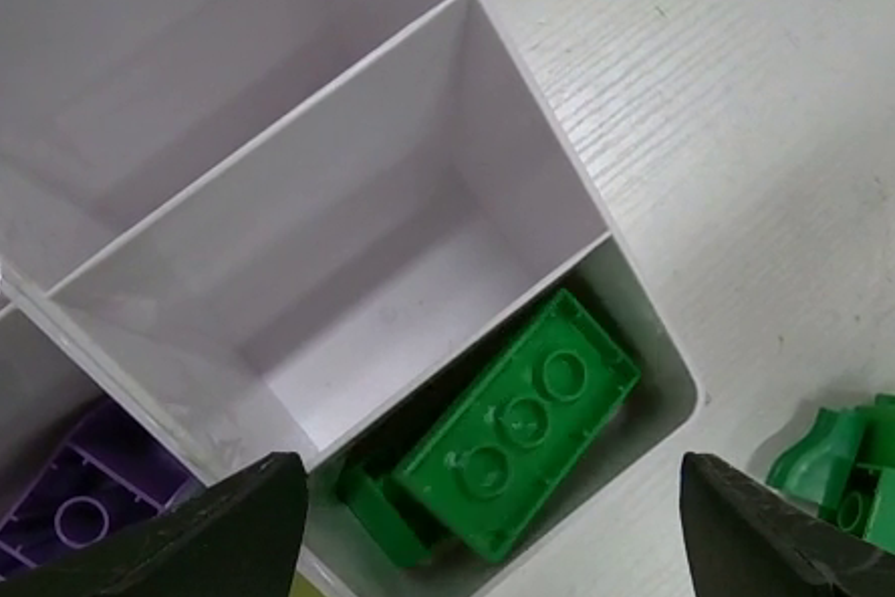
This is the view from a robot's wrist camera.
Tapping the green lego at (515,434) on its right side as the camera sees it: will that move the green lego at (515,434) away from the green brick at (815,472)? yes
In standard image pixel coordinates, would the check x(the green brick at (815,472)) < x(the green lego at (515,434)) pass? no
